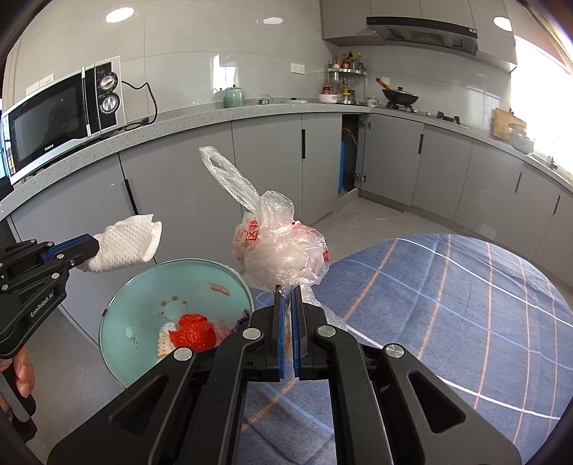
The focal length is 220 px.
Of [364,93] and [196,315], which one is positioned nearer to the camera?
[196,315]

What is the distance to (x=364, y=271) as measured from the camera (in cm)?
26.1

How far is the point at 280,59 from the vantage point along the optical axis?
4.280 feet

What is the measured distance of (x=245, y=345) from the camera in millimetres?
71

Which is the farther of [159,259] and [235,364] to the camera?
[159,259]

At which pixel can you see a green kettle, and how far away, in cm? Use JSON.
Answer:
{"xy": [235, 97], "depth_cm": 110.4}

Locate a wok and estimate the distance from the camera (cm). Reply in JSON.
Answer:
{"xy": [399, 95], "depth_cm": 130.3}

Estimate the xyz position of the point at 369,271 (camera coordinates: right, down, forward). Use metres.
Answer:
(0.109, 0.046, 0.261)

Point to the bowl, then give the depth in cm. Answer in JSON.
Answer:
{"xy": [143, 297], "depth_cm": 29.8}

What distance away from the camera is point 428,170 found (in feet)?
4.30

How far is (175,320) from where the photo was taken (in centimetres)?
35.4

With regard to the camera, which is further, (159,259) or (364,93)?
(364,93)

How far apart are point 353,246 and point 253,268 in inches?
48.46

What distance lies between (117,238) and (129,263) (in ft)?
0.11

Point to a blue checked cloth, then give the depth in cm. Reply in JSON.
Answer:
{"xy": [448, 304], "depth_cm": 20.6}

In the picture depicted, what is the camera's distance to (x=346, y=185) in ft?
5.86

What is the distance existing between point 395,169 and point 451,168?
0.46 meters

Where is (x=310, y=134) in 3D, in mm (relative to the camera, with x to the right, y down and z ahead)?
(136, -500, 1024)

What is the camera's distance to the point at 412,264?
0.27 meters

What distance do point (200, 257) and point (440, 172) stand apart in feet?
5.28

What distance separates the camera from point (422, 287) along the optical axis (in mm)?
232
